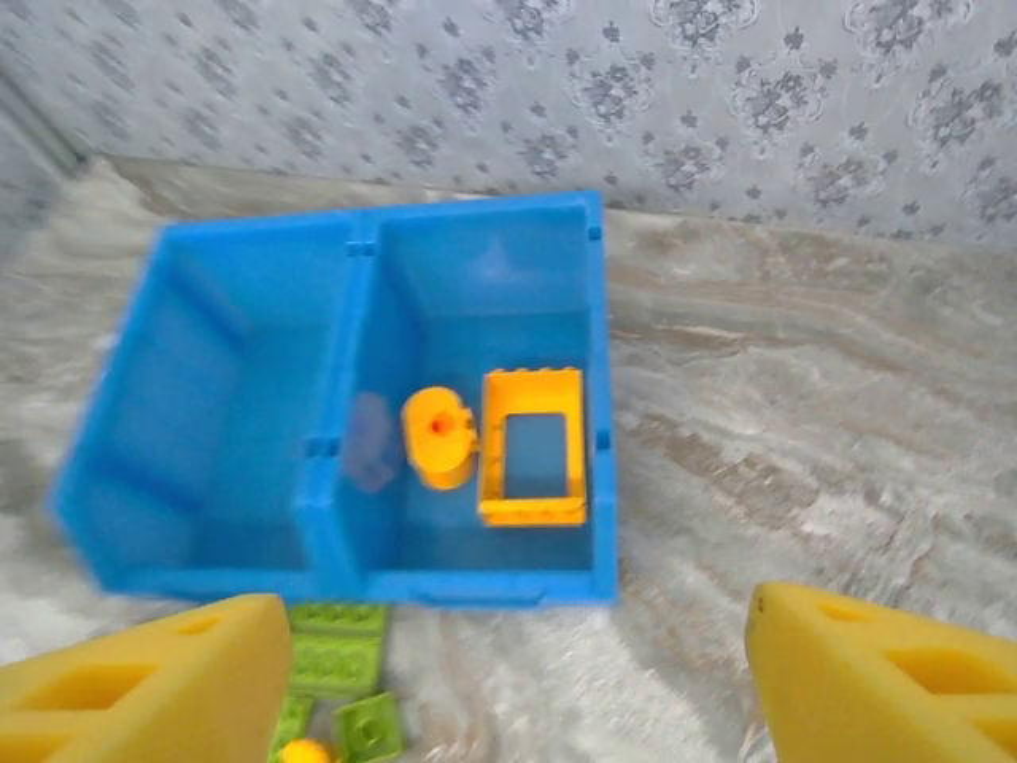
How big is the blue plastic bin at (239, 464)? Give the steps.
Physical span ≈ 29.9 cm
Edges: (83, 425), (609, 396)
Span in the image = √((609 − 83)² + (425 − 396)²) = 527 px
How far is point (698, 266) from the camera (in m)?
0.490
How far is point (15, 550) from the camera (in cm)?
44.7
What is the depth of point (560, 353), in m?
0.463
